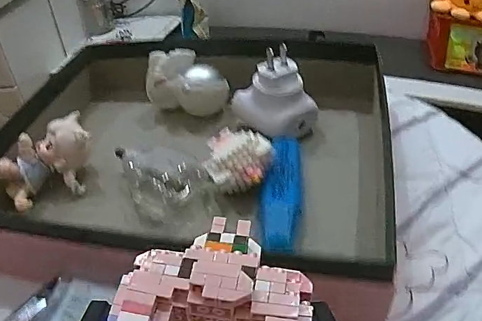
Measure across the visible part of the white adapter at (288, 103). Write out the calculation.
Physical size ≈ 6.0 cm
Opposite edges: (251, 76), (315, 123)
Apparent size = sqrt((315 - 251)^2 + (123 - 76)^2) = 79 px
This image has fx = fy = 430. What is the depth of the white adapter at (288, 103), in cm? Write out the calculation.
Depth = focal length * physical size / apparent size = 430 * 6.0 / 79 = 32.7 cm
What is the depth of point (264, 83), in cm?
30.2
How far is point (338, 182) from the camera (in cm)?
28.4
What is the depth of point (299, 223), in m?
0.257
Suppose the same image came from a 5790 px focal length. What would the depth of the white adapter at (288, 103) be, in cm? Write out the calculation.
Depth = focal length * physical size / apparent size = 5790 * 6.0 / 79 = 439.7 cm
